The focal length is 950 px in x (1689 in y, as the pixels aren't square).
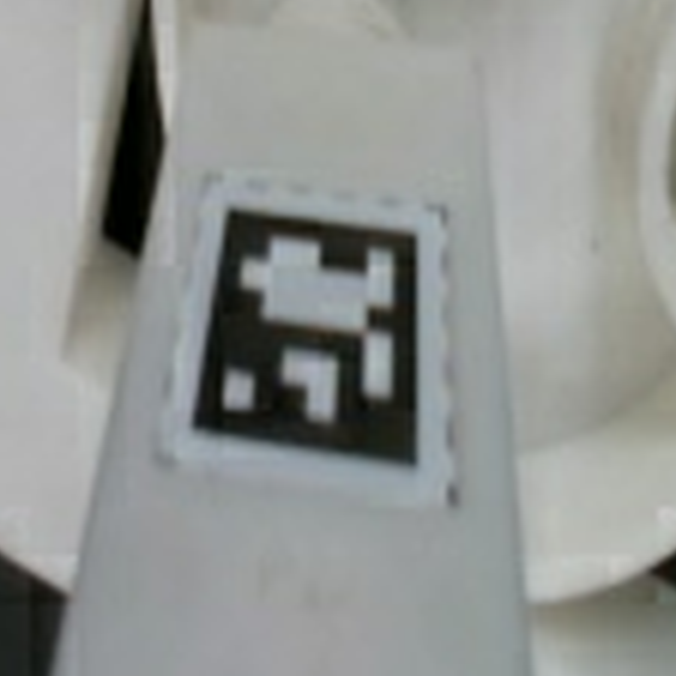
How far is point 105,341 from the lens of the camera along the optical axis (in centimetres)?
14.2

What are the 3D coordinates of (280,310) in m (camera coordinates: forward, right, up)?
(0.090, -0.005, 0.001)

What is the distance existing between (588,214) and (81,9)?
0.080 meters

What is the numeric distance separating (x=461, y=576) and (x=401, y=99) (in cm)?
4.3

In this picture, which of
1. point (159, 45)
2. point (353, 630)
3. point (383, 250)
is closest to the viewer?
point (353, 630)

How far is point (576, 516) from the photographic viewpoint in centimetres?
14.5

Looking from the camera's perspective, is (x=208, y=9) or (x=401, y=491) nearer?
(x=401, y=491)

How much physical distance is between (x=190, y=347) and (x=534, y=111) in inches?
3.12

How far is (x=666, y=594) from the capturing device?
169 mm

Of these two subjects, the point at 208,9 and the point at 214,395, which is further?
the point at 208,9

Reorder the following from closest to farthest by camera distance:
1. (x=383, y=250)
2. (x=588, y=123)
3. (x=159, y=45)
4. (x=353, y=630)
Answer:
(x=353, y=630) → (x=383, y=250) → (x=159, y=45) → (x=588, y=123)

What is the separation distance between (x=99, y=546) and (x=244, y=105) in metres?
0.041

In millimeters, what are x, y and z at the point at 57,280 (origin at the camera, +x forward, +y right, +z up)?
(132, -39, 4)

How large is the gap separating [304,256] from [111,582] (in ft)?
0.097

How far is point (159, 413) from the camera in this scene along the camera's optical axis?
0.270ft

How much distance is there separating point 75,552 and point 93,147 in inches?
1.37

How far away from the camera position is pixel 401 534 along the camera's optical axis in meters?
0.077

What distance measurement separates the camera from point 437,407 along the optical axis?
85 millimetres

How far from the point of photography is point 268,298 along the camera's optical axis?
0.090 m

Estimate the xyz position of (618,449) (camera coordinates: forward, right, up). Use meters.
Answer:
(0.150, 0.043, -0.009)

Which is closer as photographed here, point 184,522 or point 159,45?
point 184,522

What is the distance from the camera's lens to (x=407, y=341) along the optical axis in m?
0.089

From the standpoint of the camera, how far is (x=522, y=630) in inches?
2.94
